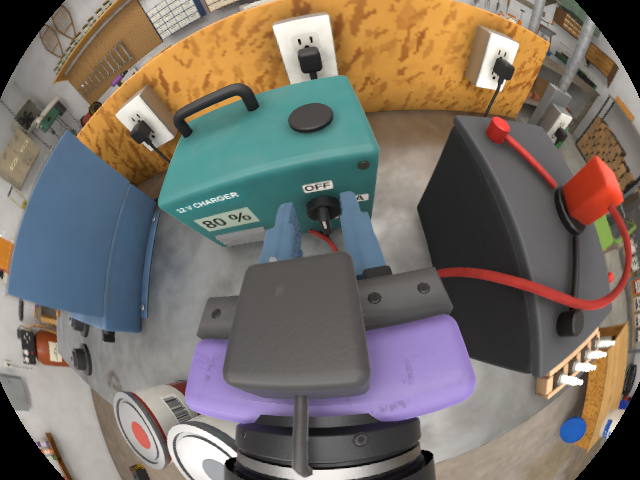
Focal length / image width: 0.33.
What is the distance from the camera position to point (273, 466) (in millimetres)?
28

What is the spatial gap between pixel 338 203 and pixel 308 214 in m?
0.03

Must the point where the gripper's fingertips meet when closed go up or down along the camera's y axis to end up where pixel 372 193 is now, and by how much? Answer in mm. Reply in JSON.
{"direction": "up", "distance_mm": 26}

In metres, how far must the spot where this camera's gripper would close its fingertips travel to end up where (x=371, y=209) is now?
0.10

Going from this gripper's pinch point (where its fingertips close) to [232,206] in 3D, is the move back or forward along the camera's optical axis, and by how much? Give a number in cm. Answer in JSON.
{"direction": "forward", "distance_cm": 3.5}

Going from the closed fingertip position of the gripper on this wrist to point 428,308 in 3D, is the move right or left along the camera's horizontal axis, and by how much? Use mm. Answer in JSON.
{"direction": "right", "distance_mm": 35}

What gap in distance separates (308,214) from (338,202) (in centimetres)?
3.1

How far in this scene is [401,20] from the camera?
0.552 ft

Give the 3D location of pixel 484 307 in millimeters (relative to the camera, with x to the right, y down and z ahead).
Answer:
(130, 53, 125)

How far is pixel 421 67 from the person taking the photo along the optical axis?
0.24 m

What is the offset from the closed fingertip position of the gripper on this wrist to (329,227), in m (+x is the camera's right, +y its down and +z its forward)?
(0.009, 0.009, 0.040)

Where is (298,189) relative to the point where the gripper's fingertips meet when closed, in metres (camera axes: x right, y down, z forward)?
(-0.018, -0.024, 0.024)

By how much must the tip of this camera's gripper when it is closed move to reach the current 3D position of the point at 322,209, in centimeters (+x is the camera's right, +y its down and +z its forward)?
(0.3, -0.7, 2.9)

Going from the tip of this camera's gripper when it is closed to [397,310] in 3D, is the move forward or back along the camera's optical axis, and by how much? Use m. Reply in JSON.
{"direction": "back", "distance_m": 0.095}

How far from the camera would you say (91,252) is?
19.1 centimetres

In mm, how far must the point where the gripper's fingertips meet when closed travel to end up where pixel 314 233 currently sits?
101

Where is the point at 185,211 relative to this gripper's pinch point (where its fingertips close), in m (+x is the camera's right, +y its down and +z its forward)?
(-0.137, -0.009, 0.027)

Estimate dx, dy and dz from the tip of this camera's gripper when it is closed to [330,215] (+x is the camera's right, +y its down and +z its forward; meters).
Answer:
(0.011, -0.004, 0.050)

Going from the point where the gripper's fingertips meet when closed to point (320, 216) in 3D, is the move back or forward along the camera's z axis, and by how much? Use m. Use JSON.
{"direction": "forward", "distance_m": 0.027}

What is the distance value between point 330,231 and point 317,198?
36mm
